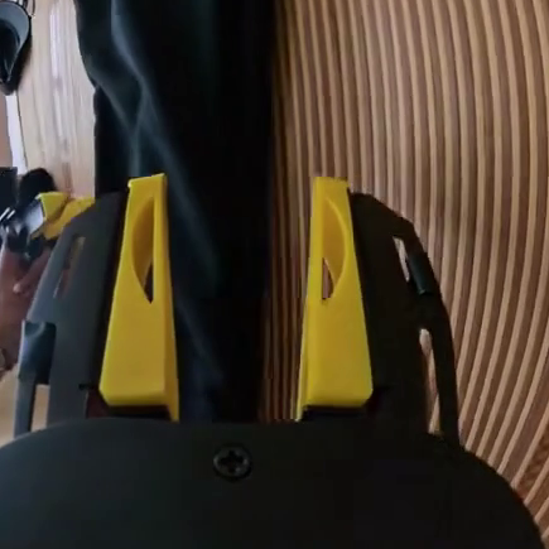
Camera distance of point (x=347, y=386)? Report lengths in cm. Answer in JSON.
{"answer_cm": 7.0}
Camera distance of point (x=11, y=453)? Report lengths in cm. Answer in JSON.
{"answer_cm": 4.6}
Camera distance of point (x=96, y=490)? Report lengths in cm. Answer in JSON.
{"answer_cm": 4.6}
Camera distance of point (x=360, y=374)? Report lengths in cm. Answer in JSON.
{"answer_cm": 7.2}
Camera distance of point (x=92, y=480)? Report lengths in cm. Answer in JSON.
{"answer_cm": 4.7}
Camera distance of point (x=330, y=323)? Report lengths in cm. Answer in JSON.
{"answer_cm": 7.9}
